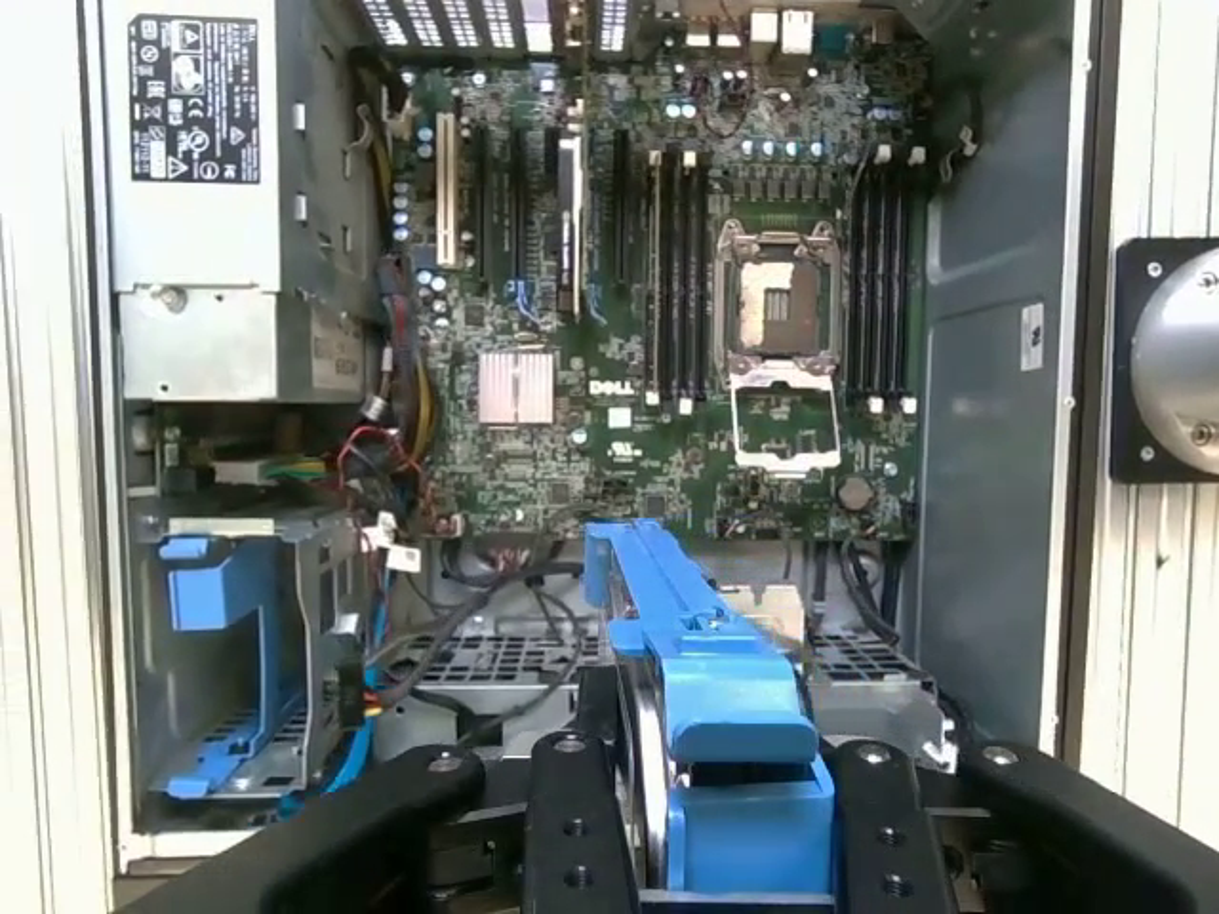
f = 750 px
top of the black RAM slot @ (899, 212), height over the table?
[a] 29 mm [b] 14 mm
a
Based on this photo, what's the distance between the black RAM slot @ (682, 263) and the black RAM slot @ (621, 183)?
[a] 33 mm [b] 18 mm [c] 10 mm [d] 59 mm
d
